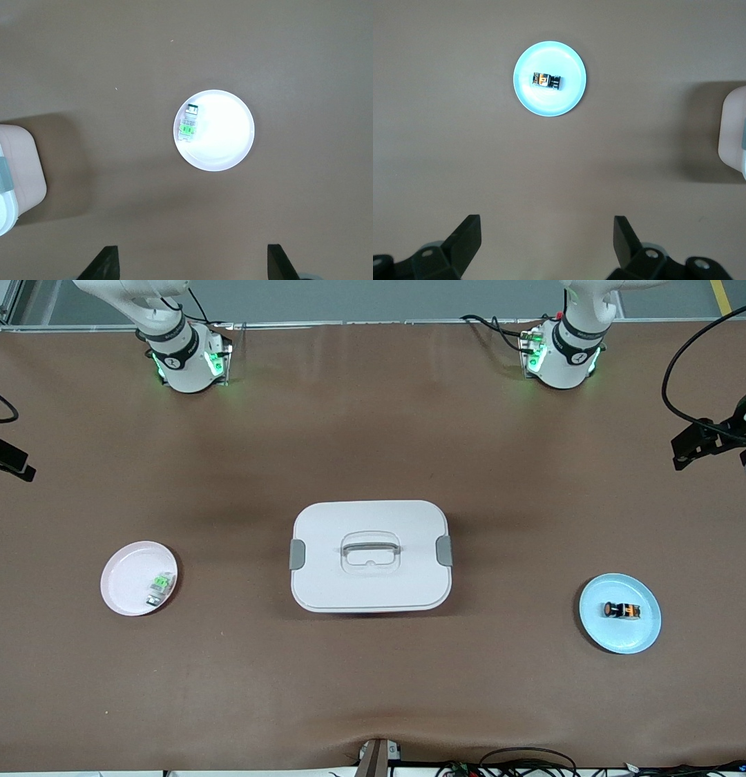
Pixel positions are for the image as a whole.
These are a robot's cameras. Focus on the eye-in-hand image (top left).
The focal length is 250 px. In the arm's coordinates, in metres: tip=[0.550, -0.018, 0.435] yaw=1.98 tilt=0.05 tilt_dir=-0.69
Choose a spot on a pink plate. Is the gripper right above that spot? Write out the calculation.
Pink plate: pixel (228, 140)
Spot straight below the gripper: (211, 157)
Gap right in the picture ≈ 0.038 m
Gap up in the picture ≈ 0.040 m
Picture right, in the arm's axes = (cos(yaw), sin(yaw)) = (cos(1.98), sin(1.98)) = (-0.398, 0.917)
Picture up, in the arm's axes = (-sin(yaw), cos(yaw)) = (-0.917, -0.398)
Move = gap right × picture right + gap up × picture up = 0.038 × (-0.398, 0.917) + 0.040 × (-0.917, -0.398) = (-0.052, 0.019) m
Goal = tip + move = (0.550, -0.018) + (-0.052, 0.019) = (0.498, 0.001) m
Length of the move = √((-0.052)² + 0.019²) = 0.055 m
Lined up (within 0.02 m)? 0.055 ≥ 0.02, so no
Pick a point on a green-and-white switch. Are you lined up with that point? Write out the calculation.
Green-and-white switch: pixel (190, 122)
Spot straight below the gripper: (211, 157)
Gap right in the picture ≈ -0.046 m
Gap up in the picture ≈ 0.083 m
Picture right, in the arm's axes = (cos(yaw), sin(yaw)) = (cos(1.98), sin(1.98)) = (-0.398, 0.917)
Picture up, in the arm's axes = (-sin(yaw), cos(yaw)) = (-0.917, -0.398)
Move = gap right × picture right + gap up × picture up = -0.046 × (-0.398, 0.917) + 0.083 × (-0.917, -0.398) = (-0.058, -0.075) m
Goal = tip + move = (0.550, -0.018) + (-0.058, -0.075) = (0.492, -0.093) m
Length of the move = √((-0.058)² + (-0.075)²) = 0.095 m
Lined up (within 0.02 m)? 0.095 ≥ 0.02, so no
